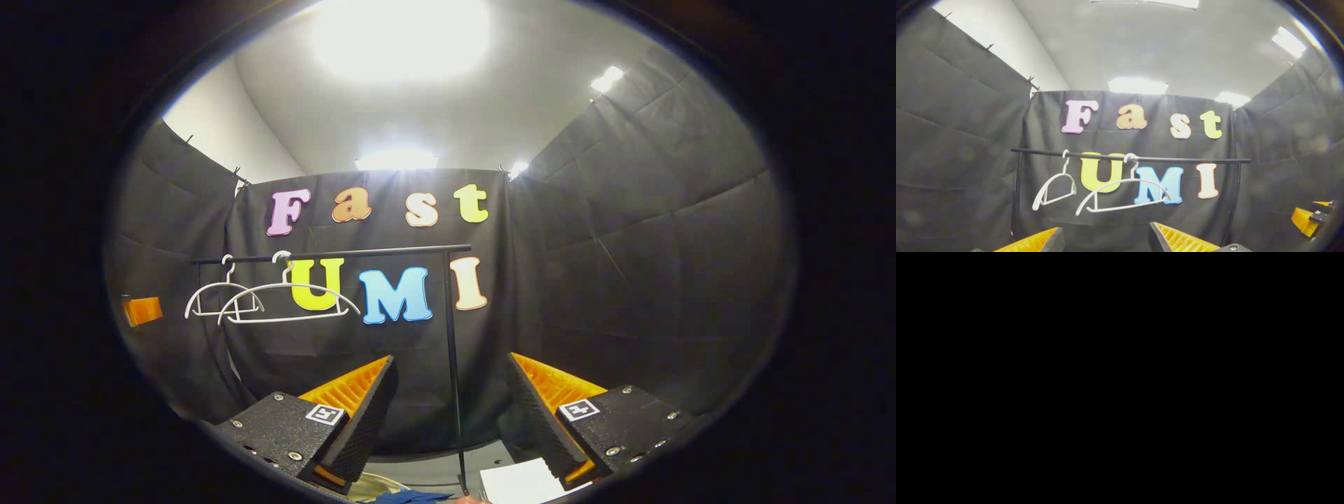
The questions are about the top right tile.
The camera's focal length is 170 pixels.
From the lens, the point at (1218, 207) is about 101.1 centimetres away.
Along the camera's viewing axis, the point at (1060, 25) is 207.3 centimetres out.
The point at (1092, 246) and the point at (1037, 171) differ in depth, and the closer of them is the point at (1092, 246).
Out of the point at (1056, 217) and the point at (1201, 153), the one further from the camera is the point at (1201, 153).
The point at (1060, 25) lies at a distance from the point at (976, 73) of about 186.7 centimetres.
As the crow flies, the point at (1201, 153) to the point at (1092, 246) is 119.6 centimetres.
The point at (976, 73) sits 83.5 centimetres from the camera.
